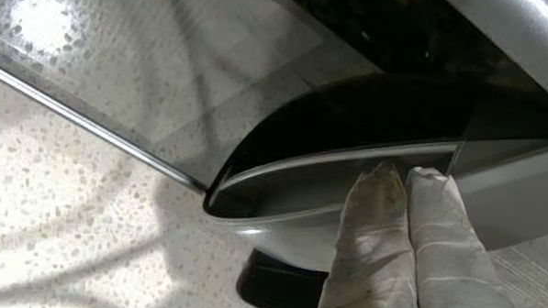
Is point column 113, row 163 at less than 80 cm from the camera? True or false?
True

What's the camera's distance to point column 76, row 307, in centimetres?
Roughly 32.7 cm

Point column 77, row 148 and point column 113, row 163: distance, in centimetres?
Roughly 1.9 cm

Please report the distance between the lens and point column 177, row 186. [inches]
Roughly 13.8 in

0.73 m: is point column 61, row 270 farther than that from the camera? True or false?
False

